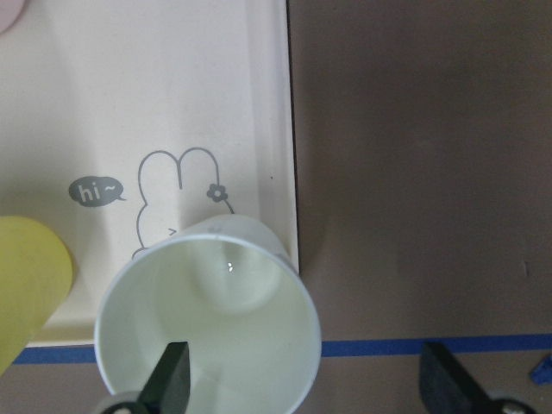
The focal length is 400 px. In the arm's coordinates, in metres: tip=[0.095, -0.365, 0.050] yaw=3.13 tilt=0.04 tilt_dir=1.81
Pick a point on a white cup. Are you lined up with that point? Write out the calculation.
White cup: at (219, 288)
Spot straight below the gripper: (309, 352)
Offset right in the image ≈ -0.044 m
Offset up in the image ≈ 0.005 m
Image right, in the arm's axes = (cos(yaw), sin(yaw)) = (cos(3.13), sin(3.13)) = (-1.000, 0.012)
Image up, in the arm's axes = (-sin(yaw), cos(yaw)) = (-0.012, -1.000)
Move = offset right × image right + offset up × image up = -0.044 × (-1.000, 0.012) + 0.005 × (-0.012, -1.000) = (0.044, -0.006) m
New position = tip + move = (0.095, -0.365) + (0.044, -0.006) = (0.139, -0.371) m
Distance to move = √(0.044² + (-0.006)²) = 0.044 m
Lined up (within 0.02 m)? 0.044 ≥ 0.02, so no
